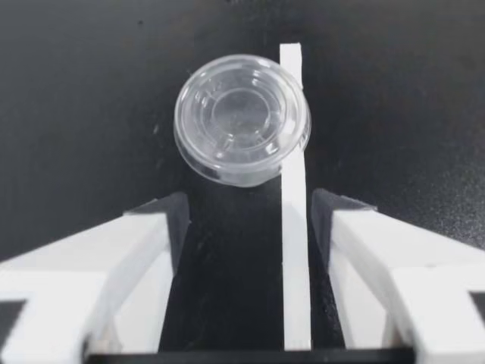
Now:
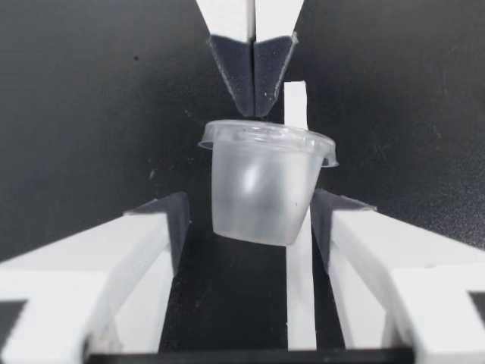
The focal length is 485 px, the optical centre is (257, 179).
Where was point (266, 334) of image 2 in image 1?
[262, 270]
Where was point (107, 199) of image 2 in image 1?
[114, 151]
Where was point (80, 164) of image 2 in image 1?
[89, 119]
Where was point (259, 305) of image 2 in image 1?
[256, 246]
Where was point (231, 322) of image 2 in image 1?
[230, 261]
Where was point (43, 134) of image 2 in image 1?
[53, 93]
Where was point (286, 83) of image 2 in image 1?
[281, 45]
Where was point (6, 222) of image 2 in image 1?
[20, 173]
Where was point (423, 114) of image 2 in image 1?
[410, 73]
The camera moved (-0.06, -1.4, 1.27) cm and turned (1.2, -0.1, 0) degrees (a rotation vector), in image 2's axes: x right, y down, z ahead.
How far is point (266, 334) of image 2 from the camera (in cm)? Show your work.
Same point in image 1: (262, 270)
Lens distortion: small
With the camera's turn undone = (262, 270) rotated by (-1.2, 0.1, 0) degrees = (263, 281)
Parallax in y = 281 - 334 = -53 px
Pixels from centre = 281 - 179 = 102 px
Depth = (focal length · move down - pixels from centre · move ahead) / parallax = (485 · (-1.4) - 102 · 1.27) / (-53) = (-679 - 129.54) / (-53) = -808.54 / (-53) = 15.3 cm
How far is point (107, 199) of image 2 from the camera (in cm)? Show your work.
Same point in image 1: (114, 151)
Lens distortion: small
With the camera's turn undone = (114, 151) rotated by (-1.2, 0.1, 0) degrees = (115, 161)
Parallax in y = 161 - 199 = -38 px
Pixels from centre = 161 - 179 = -18 px
Depth = (focal length · move down - pixels from centre · move ahead) / parallax = (485 · (-1.4) - (-18) · 1.27) / (-38) = (-679 - (-22.86)) / (-38) = -656.14 / (-38) = 17.3 cm
